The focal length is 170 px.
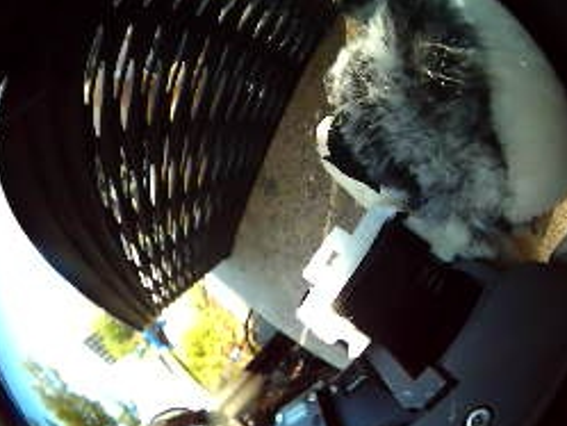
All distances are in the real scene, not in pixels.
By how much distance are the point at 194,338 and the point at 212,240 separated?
221.2cm

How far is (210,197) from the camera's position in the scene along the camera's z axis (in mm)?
109

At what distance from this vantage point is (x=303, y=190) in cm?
12.7

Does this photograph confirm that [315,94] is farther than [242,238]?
No

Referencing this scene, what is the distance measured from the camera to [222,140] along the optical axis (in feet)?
0.278

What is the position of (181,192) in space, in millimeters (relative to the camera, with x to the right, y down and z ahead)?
(-54, -12, 84)

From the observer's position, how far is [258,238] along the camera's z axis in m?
0.175

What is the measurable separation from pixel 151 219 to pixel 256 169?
0.085m

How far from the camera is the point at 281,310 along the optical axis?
0.206 m

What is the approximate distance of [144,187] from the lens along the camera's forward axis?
0.204 feet

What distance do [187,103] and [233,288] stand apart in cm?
27.2

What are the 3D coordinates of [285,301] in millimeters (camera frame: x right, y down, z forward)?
(3, 106, 192)

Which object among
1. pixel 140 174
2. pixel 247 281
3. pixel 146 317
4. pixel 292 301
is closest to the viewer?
pixel 140 174

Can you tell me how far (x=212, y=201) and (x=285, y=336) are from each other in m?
0.319

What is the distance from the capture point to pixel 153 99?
4.2cm

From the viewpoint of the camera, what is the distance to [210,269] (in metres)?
0.197

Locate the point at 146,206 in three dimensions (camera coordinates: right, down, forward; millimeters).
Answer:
(-64, -5, 68)

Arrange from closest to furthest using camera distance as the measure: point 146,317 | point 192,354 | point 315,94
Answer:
point 315,94 → point 146,317 → point 192,354

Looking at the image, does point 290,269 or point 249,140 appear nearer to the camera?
point 249,140

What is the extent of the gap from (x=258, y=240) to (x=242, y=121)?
0.118 meters

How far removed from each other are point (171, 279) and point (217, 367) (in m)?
2.057

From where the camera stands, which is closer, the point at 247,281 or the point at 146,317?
the point at 146,317

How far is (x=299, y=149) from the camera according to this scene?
0.386ft
